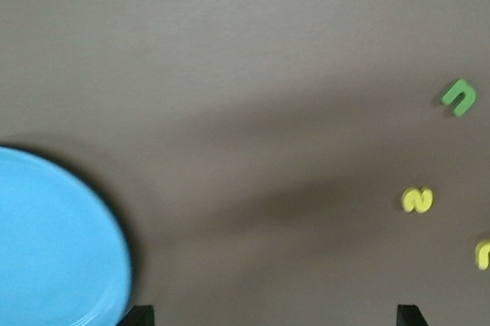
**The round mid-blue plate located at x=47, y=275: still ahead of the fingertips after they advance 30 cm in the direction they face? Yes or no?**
no

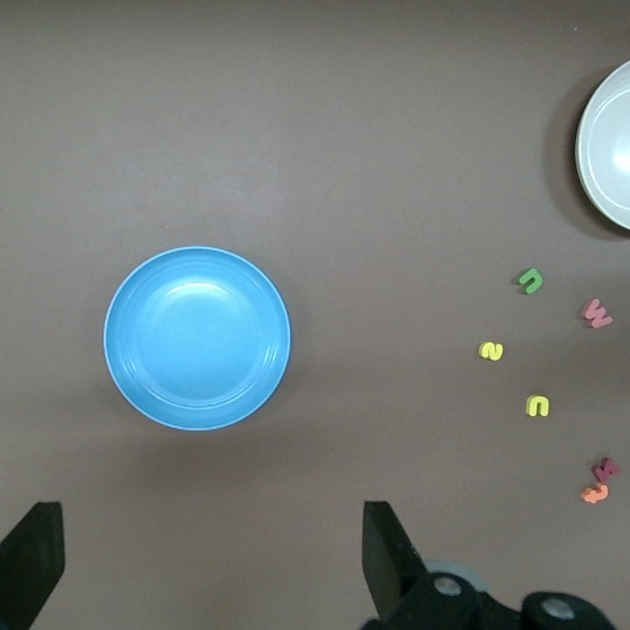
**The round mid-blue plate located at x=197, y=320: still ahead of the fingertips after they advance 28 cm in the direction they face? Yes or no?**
yes

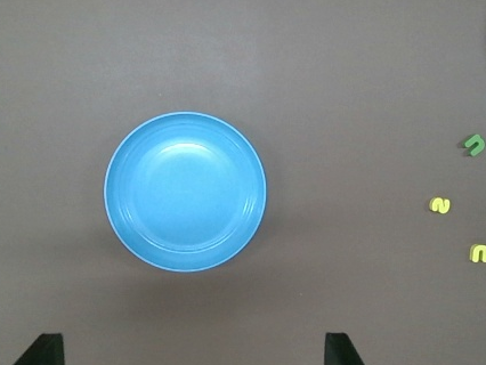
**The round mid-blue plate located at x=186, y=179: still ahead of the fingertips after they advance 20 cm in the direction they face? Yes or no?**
yes

